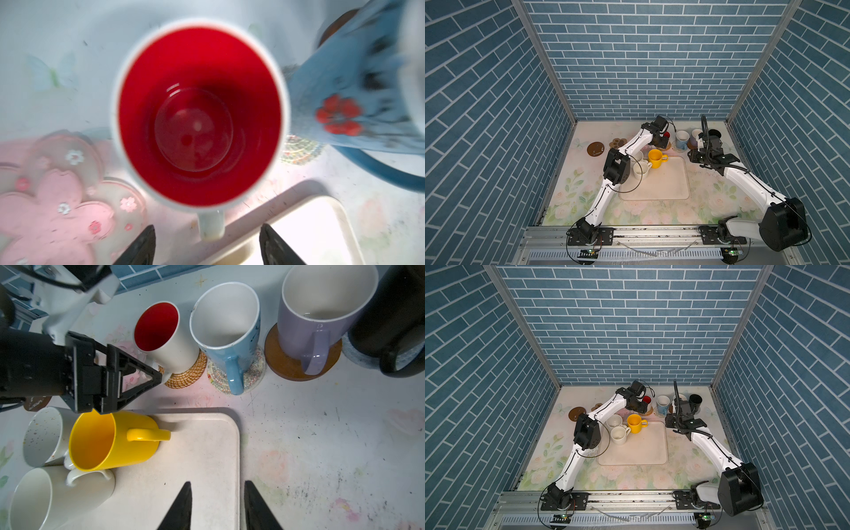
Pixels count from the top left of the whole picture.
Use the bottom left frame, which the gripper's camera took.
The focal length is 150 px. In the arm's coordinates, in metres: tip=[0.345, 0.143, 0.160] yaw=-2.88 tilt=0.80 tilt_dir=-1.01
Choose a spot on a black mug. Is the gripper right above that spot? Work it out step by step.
Black mug: pixel (391, 318)
Spot straight below the gripper: (243, 465)
Offset right in the picture ≈ 0.174 m
Offset up in the picture ≈ 0.150 m
Picture right, in the arm's axes = (cos(yaw), sin(yaw)) = (cos(-2.88), sin(-2.88)) = (-0.966, -0.259)
Picture up, in the arm's axes = (-sin(yaw), cos(yaw)) = (0.259, -0.966)
Move = offset right · picture right + offset up · picture up = 0.174 · (-0.966, -0.259) + 0.150 · (0.259, -0.966) = (-0.129, -0.190) m
New position = tip + move = (0.345, 0.143) + (-0.129, -0.190) = (0.216, -0.047) m
Distance to move = √((-0.129)² + (-0.190)²) = 0.230 m
Lined up (within 0.02 m)? 0.230 ≥ 0.02, so no
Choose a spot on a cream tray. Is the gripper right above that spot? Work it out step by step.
Cream tray: pixel (207, 460)
Spot straight below the gripper: (243, 465)
Offset right in the picture ≈ -0.059 m
Offset up in the picture ≈ 0.005 m
Picture right, in the arm's axes = (cos(yaw), sin(yaw)) = (cos(-2.88), sin(-2.88)) = (-0.966, -0.259)
Picture up, in the arm's axes = (-sin(yaw), cos(yaw)) = (0.259, -0.966)
Move = offset right · picture right + offset up · picture up = -0.059 · (-0.966, -0.259) + 0.005 · (0.259, -0.966) = (0.058, 0.010) m
New position = tip + move = (0.345, 0.143) + (0.058, 0.010) = (0.403, 0.153) m
Distance to move = √(0.058² + 0.010²) = 0.059 m
Lined up (within 0.02 m)? 0.059 ≥ 0.02, so no
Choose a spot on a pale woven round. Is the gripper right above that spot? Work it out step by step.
Pale woven round: pixel (252, 372)
Spot straight below the gripper: (243, 465)
Offset right in the picture ≈ 0.024 m
Offset up in the picture ≈ 0.140 m
Picture right, in the arm's axes = (cos(yaw), sin(yaw)) = (cos(-2.88), sin(-2.88)) = (-0.966, -0.259)
Picture up, in the arm's axes = (-sin(yaw), cos(yaw)) = (0.259, -0.966)
Move = offset right · picture right + offset up · picture up = 0.024 · (-0.966, -0.259) + 0.140 · (0.259, -0.966) = (0.013, -0.141) m
New position = tip + move = (0.345, 0.143) + (0.013, -0.141) = (0.358, 0.002) m
Distance to move = √(0.013² + (-0.141)²) = 0.142 m
Lined up (within 0.02 m)? 0.142 ≥ 0.02, so no
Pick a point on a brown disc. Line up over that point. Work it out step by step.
Brown disc: pixel (282, 364)
Spot straight below the gripper: (243, 465)
Offset right in the picture ≈ 0.071 m
Offset up in the picture ≈ 0.145 m
Picture right, in the arm's axes = (cos(yaw), sin(yaw)) = (cos(-2.88), sin(-2.88)) = (-0.966, -0.259)
Picture up, in the arm's axes = (-sin(yaw), cos(yaw)) = (0.259, -0.966)
Move = offset right · picture right + offset up · picture up = 0.071 · (-0.966, -0.259) + 0.145 · (0.259, -0.966) = (-0.031, -0.158) m
New position = tip + move = (0.345, 0.143) + (-0.031, -0.158) = (0.314, -0.015) m
Distance to move = √((-0.031)² + (-0.158)²) = 0.161 m
Lined up to begin with (within 0.02 m)? 0.161 ≥ 0.02, so no
